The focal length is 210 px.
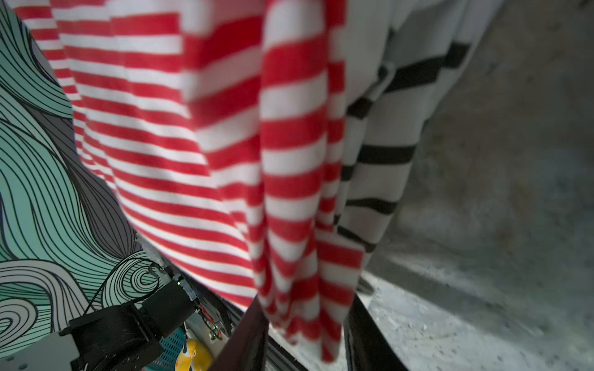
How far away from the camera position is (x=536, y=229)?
5.9 centimetres

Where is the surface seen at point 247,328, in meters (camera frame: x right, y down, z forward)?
(-0.018, 0.046, 0.071)

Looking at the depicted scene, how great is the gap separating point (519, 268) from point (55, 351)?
40.9 cm

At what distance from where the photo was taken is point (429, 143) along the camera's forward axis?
6.7 cm

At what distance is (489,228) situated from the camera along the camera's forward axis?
0.07 m

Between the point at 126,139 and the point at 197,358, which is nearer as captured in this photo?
the point at 126,139

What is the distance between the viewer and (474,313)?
0.08 m

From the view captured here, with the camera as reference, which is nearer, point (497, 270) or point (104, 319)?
point (497, 270)

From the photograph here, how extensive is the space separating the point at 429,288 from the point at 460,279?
0.52 inches

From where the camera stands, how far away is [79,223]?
450mm

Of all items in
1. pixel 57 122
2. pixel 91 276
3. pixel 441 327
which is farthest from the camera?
pixel 91 276

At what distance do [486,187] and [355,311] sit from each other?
58 millimetres

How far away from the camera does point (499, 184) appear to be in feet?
0.20

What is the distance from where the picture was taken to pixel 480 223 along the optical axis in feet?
0.22

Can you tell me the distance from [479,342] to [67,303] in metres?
0.73

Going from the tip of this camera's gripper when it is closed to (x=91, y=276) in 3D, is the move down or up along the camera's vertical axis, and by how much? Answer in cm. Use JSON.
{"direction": "down", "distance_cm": 15.3}

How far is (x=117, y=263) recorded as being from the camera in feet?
1.71

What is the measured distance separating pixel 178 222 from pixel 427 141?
101mm

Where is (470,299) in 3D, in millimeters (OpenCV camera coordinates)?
(65, 41, 79)

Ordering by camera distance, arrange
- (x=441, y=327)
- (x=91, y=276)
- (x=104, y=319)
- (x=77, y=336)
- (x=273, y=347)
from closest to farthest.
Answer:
1. (x=441, y=327)
2. (x=273, y=347)
3. (x=77, y=336)
4. (x=104, y=319)
5. (x=91, y=276)

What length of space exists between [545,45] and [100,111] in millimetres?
142

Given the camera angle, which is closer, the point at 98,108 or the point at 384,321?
the point at 98,108

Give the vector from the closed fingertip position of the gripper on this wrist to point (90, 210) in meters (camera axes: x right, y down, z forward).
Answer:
(-0.462, 0.003, 0.362)

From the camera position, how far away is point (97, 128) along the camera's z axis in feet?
0.29

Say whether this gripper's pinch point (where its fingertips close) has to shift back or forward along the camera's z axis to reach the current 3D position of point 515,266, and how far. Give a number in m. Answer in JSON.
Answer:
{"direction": "back", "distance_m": 0.029}

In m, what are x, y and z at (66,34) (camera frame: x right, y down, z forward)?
(-0.092, -0.055, 0.082)

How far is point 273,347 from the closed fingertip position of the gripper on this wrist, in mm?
169
